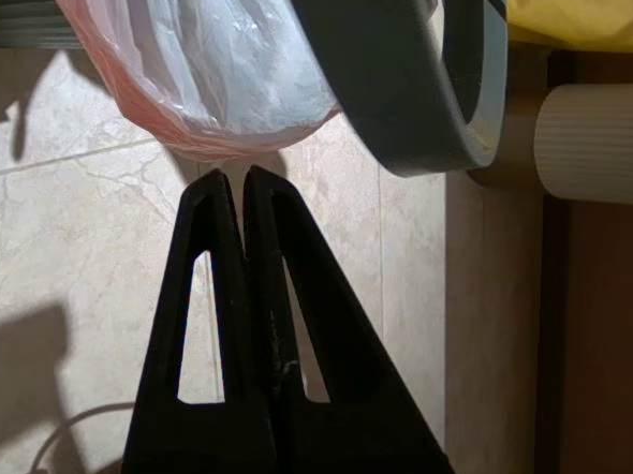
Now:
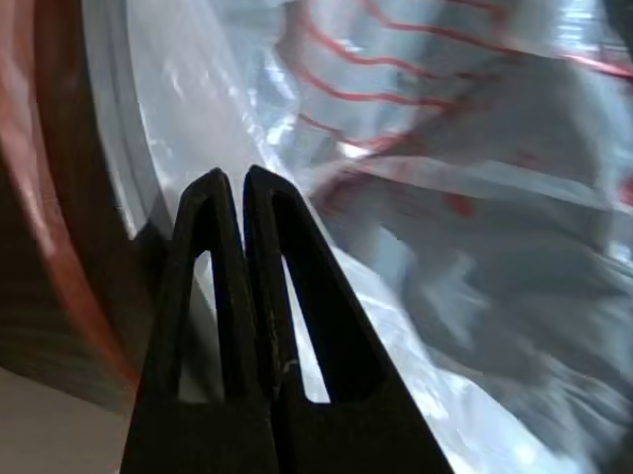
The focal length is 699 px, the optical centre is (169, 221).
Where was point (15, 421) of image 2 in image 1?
out of view
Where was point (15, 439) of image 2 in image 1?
out of view
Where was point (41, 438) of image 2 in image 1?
out of view
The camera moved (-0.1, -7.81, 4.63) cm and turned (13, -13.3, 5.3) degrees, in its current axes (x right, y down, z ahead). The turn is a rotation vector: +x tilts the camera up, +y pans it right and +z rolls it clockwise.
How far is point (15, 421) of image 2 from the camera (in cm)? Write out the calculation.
In image 1: out of view, so can't triangulate
Depth by eye ≈ 38.7 cm
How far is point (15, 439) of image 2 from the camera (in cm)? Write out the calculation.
In image 1: out of view, so can't triangulate
Depth by eye ≈ 38.6 cm
